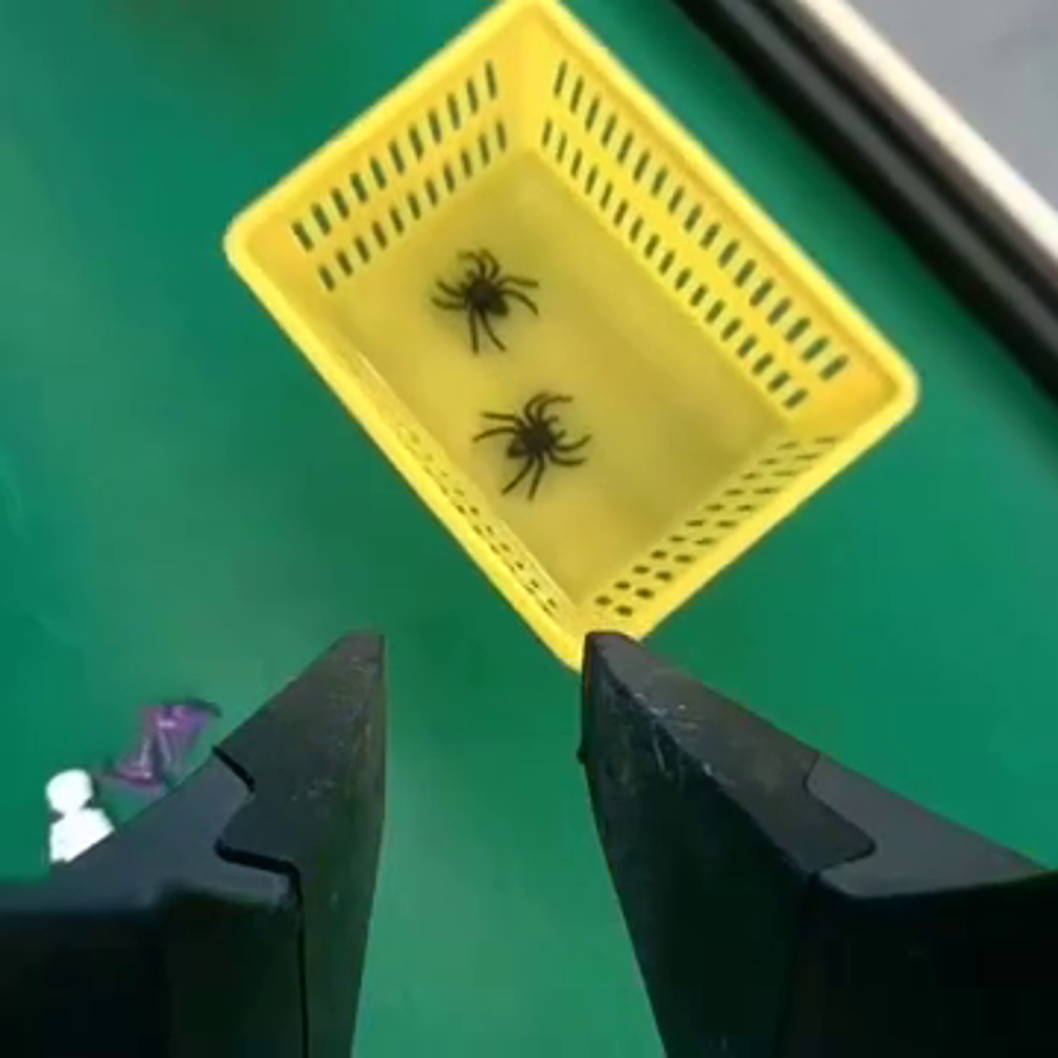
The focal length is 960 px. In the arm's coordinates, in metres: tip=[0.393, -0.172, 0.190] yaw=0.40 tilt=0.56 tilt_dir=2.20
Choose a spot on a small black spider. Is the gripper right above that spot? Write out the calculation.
Small black spider: pixel (542, 442)
Spot straight below the gripper: (536, 697)
Error right in the image ≈ 0.004 m
Error up in the image ≈ 0.078 m
Image right, in the arm's axes = (cos(yaw), sin(yaw)) = (cos(0.40), sin(0.40)) = (0.921, 0.389)
Image up, in the arm's axes = (-sin(yaw), cos(yaw)) = (-0.389, 0.921)
Move = error right × image right + error up × image up = 0.004 × (0.921, 0.389) + 0.078 × (-0.389, 0.921) = (-0.027, 0.073) m
New position = tip + move = (0.393, -0.172) + (-0.027, 0.073) = (0.366, -0.099) m
Distance to move = √((-0.027)² + 0.073²) = 0.078 m
Lined up (within 0.02 m)? 0.078 ≥ 0.02, so no
